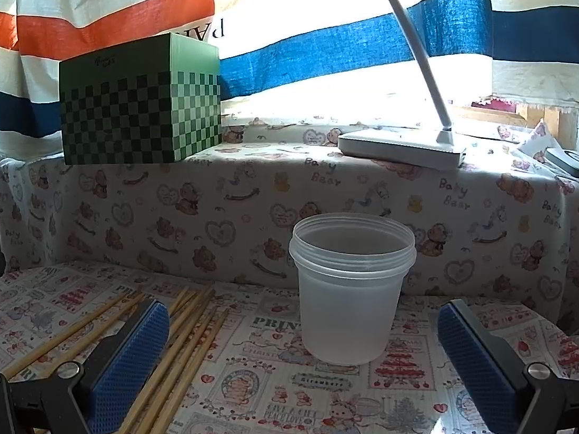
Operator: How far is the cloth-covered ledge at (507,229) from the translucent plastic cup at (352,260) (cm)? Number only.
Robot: 21
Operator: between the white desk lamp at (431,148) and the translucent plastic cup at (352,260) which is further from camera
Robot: white desk lamp
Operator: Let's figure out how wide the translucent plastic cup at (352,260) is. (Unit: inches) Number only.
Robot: 3
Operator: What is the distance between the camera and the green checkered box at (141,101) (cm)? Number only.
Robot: 29
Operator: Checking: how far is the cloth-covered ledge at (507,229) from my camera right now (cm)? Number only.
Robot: 30
